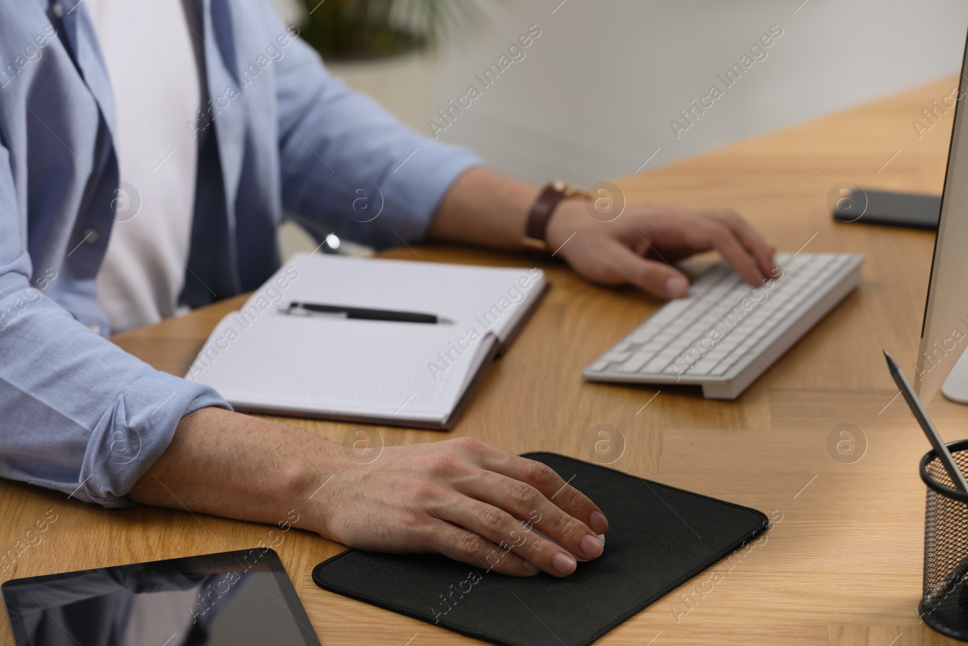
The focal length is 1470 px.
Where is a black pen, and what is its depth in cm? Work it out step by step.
Pixel: (362, 314)
Endpoints: (279, 306), (453, 321)
Span in the image = sqrt((453 - 279)**2 + (321 - 306)**2) = 175 px
Actual span ~ 12.3 cm
Distance from the camera = focal length * actual span / span in the image = 1470 * 12.3 / 175 = 103.3 cm
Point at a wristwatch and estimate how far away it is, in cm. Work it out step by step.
Pixel: (546, 212)
Endpoints: (526, 245), (564, 182)
Span in the image = sqrt((564 - 526)**2 + (245 - 182)**2) = 74 px
Actual span ~ 5.9 cm
Distance from the camera = focal length * actual span / span in the image = 1470 * 5.9 / 74 = 117.2 cm
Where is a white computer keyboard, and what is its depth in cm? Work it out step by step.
Pixel: (731, 326)
Endpoints: (590, 379), (863, 263)
Span in the image = sqrt((863 - 590)**2 + (379 - 263)**2) = 297 px
Actual span ~ 20.6 cm
Distance from the camera = focal length * actual span / span in the image = 1470 * 20.6 / 297 = 102.0 cm
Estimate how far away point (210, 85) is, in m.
1.18
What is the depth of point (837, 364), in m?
0.99
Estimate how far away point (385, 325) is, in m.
1.02
